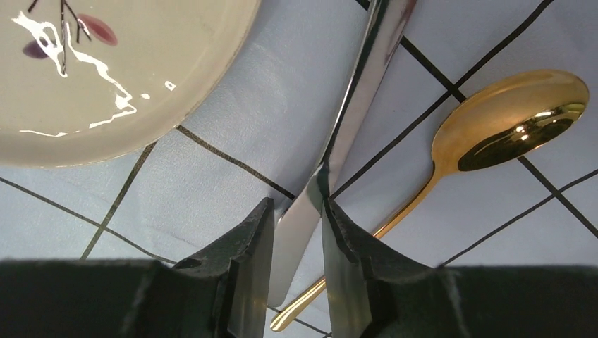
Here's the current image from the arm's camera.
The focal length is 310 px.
> from the fingertips, is the plate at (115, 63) under 4 centimeters away
No.
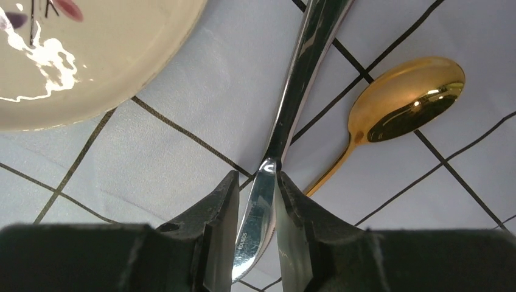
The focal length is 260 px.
> from the fingertips, is the plate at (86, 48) under 20 centimeters away
Yes.
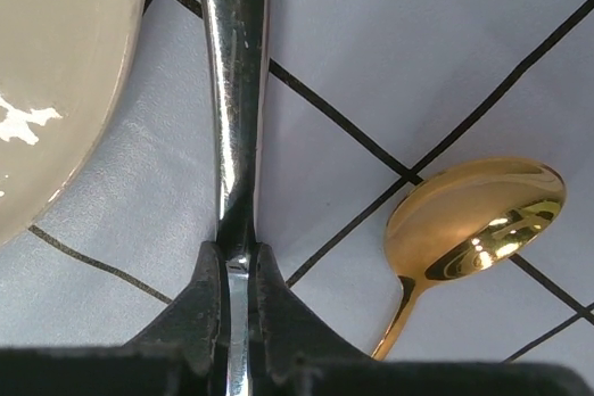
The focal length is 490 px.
> from the fingertips, is the gridded cloth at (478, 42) under 10 centimeters away
Yes.
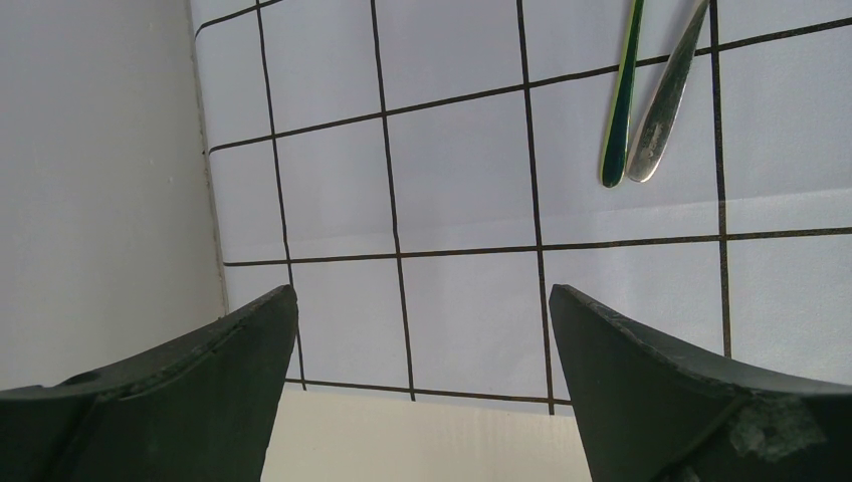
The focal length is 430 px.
> from the fingertips, is the gridded cloth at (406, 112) under 33 centimeters away
Yes.
